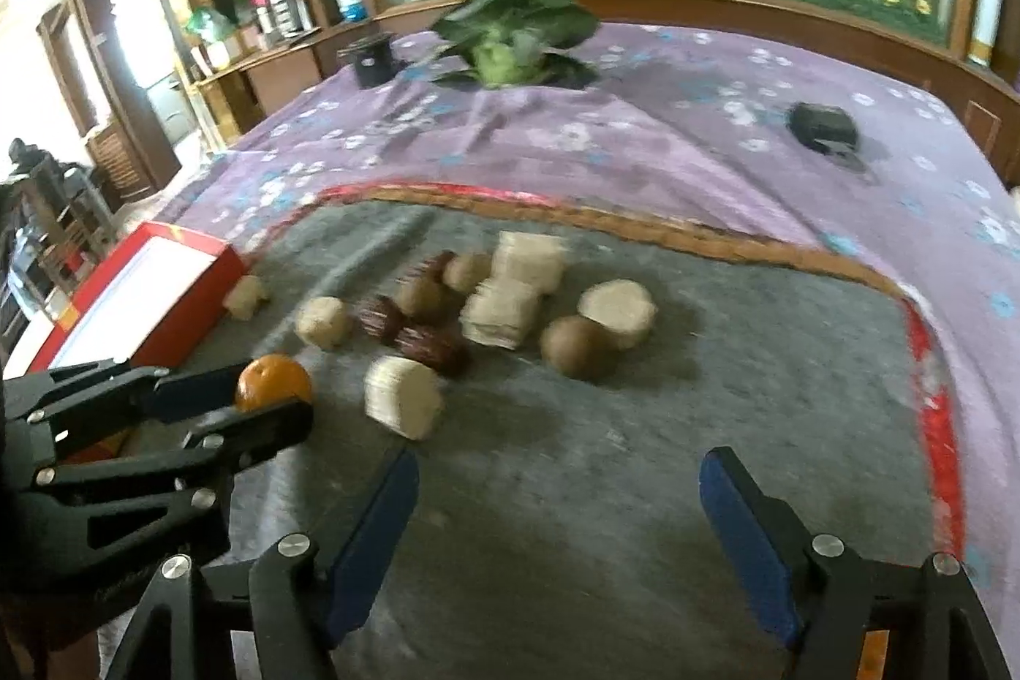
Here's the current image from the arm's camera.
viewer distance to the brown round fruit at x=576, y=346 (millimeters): 164
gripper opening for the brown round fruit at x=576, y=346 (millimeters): 29
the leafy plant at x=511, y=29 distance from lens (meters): 0.327
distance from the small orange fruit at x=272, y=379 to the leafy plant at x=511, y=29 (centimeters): 34.4
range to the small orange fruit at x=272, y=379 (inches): 5.9
